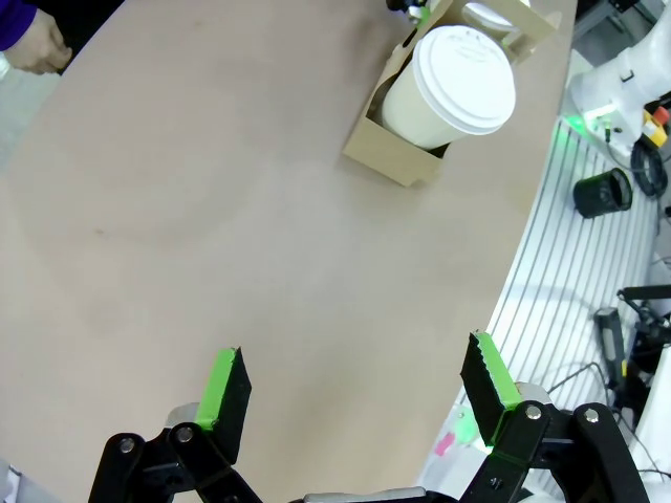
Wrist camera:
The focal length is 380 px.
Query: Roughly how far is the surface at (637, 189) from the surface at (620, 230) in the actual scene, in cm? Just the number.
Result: 15.2
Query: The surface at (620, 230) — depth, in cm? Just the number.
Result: 67.1
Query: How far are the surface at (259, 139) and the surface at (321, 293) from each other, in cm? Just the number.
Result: 17.7
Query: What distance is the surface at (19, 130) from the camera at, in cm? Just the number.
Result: 108.8
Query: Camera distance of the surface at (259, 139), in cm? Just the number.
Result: 39.1
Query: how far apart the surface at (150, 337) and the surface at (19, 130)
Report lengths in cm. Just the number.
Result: 144.1
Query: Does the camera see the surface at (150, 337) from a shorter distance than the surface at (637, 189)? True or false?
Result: True
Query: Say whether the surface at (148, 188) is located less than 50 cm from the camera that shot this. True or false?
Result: True
